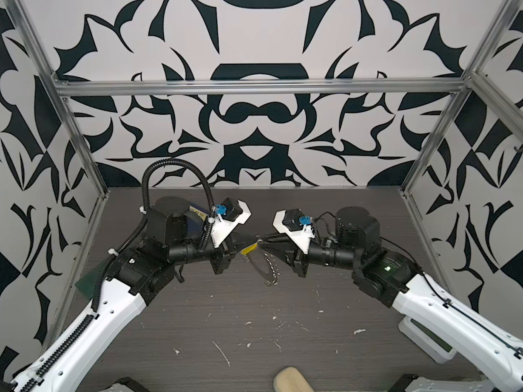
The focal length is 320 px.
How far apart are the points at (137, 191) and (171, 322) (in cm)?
58.6
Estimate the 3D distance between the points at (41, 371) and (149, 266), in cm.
18.5
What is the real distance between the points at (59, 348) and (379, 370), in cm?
74.3
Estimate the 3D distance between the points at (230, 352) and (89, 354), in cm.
47.5
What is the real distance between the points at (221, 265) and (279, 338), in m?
0.399
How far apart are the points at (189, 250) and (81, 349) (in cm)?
22.3
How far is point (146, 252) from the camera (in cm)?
54.5
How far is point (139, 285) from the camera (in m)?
0.483
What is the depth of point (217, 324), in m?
0.900
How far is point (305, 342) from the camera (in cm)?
87.6
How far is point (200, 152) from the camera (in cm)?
114.6
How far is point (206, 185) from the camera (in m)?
0.524
